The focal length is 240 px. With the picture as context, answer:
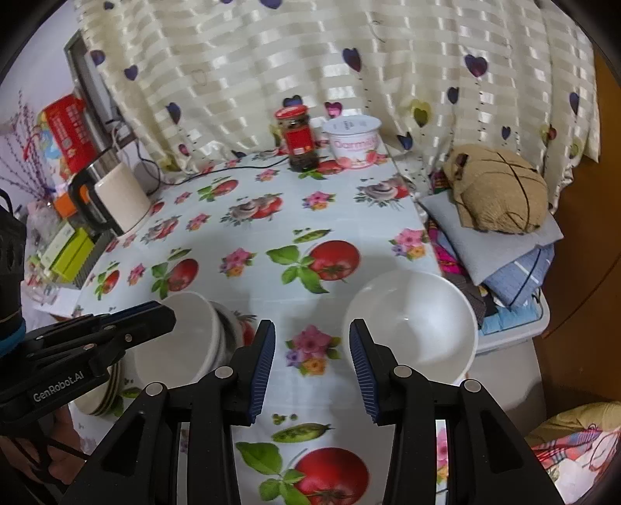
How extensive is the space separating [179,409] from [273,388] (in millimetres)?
173

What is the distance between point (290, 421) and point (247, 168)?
554mm

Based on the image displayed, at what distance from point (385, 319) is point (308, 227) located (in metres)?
0.193

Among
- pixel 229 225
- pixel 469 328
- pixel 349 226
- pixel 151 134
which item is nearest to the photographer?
pixel 469 328

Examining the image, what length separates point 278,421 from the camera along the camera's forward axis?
0.633 feet

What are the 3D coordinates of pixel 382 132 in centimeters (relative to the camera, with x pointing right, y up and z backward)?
(17.1, 30.9, -48.0)

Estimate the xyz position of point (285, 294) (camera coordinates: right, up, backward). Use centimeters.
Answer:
(-3.0, -3.7, -28.8)

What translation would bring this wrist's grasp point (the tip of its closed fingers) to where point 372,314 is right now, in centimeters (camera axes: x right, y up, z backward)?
(5.4, -0.8, -7.4)

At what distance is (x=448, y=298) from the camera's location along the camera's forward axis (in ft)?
0.596

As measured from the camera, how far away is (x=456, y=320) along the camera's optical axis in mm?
173

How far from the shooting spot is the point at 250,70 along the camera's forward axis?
0.407 m

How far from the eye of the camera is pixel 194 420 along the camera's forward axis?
2.07 inches

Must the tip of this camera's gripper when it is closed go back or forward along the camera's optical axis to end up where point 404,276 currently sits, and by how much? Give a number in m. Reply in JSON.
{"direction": "forward", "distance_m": 0.070}

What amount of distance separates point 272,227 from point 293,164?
17.6 cm

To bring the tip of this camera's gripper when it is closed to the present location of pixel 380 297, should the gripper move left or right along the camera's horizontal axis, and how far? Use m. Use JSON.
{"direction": "right", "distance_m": 0.061}

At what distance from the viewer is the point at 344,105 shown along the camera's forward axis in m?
0.484

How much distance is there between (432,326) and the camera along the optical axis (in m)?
0.196

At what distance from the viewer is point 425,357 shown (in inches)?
7.40

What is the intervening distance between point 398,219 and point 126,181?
2.056 feet

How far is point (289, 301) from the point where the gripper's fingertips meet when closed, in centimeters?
15.3

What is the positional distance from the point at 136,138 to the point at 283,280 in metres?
0.615

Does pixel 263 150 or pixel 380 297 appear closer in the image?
pixel 380 297

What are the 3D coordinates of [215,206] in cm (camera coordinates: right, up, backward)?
(-19.9, 12.1, -46.6)

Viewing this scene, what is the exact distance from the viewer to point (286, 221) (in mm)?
376

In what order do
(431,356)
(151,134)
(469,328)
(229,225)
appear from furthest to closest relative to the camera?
(151,134)
(229,225)
(431,356)
(469,328)

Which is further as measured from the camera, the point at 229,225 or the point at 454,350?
the point at 229,225

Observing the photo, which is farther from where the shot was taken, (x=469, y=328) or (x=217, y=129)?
(x=217, y=129)
